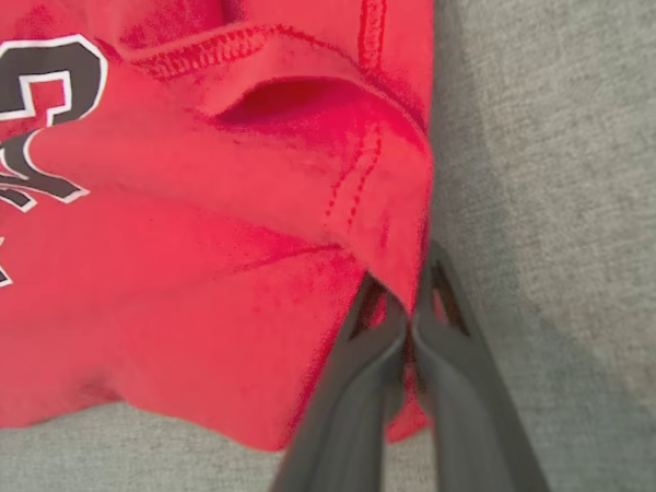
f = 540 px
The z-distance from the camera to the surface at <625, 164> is 9.2 cm.
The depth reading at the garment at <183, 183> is 13.5 cm.
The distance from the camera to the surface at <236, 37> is 12.4 cm.
